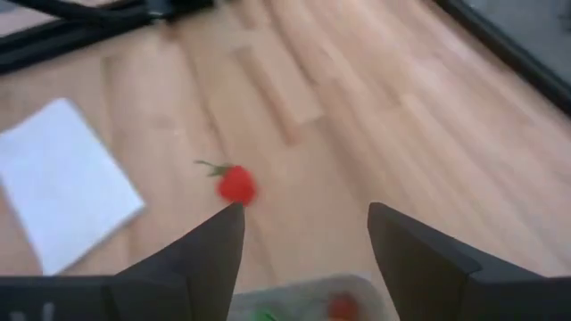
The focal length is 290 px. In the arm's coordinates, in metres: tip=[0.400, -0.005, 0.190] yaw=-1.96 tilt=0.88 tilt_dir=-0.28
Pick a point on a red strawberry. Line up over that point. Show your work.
Red strawberry: pixel (236, 185)
Spot straight below the gripper: (321, 281)
Error right in the picture ≈ -0.084 m
Error up in the picture ≈ 0.094 m
Picture right, in the arm's axes = (cos(yaw), sin(yaw)) = (cos(-1.96), sin(-1.96)) = (-0.379, -0.925)
Picture up, in the arm's axes = (-sin(yaw), cos(yaw)) = (0.925, -0.379)
Move = error right × picture right + error up × picture up = -0.084 × (-0.379, -0.925) + 0.094 × (0.925, -0.379) = (0.119, 0.042) m
New position = tip + move = (0.400, -0.005) + (0.119, 0.042) = (0.519, 0.037) m
Distance to move = √(0.119² + 0.042²) = 0.126 m
Lined up before moving (within 0.02 m)? 0.126 ≥ 0.02, so no
